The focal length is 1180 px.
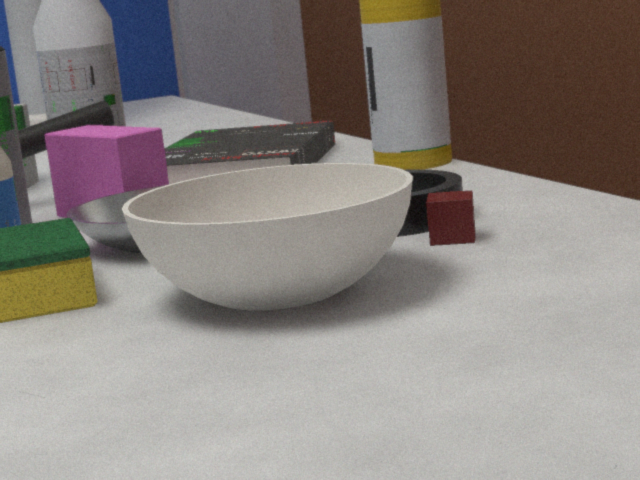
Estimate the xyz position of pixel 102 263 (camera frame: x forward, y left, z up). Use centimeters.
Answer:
(72.2, 13.3, -1.4)

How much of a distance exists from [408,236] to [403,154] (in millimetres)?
225

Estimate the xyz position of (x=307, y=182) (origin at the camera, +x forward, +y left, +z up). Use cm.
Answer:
(67.2, 0.7, 3.3)

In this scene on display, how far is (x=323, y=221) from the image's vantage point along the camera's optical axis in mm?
540

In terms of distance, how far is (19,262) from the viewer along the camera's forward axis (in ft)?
1.99

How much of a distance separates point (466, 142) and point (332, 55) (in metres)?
0.39

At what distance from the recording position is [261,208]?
26.51 inches

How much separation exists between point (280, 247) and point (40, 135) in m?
0.44

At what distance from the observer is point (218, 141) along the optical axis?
3.399 feet

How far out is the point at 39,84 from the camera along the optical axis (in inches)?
51.16

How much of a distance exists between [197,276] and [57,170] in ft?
1.14

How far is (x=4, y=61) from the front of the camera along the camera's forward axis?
79.2 cm

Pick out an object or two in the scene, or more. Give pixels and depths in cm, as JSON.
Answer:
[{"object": "book", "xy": [248, 148], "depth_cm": 97.6}, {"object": "bowl", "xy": [273, 246], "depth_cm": 53.9}]

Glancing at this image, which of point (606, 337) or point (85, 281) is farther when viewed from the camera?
point (85, 281)

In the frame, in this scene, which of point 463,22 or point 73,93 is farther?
point 463,22

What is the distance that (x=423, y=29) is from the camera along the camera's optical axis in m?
0.91

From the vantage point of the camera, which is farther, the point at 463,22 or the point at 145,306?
the point at 463,22

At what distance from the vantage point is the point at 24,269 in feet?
2.00
